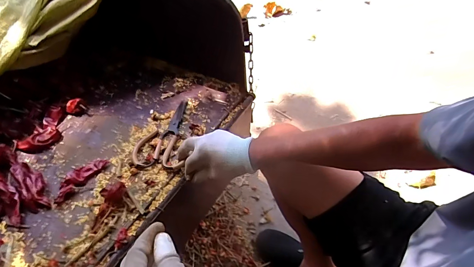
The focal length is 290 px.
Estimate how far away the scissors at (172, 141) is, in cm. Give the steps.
Opposite edges: (181, 101), (181, 167)
Actual span across the view ~ 13.5 cm
Apparent span = 167 - 101 = 66 px
Depth = focal length * actual span / apparent span = 290 * 13.5 / 66 = 59.3 cm
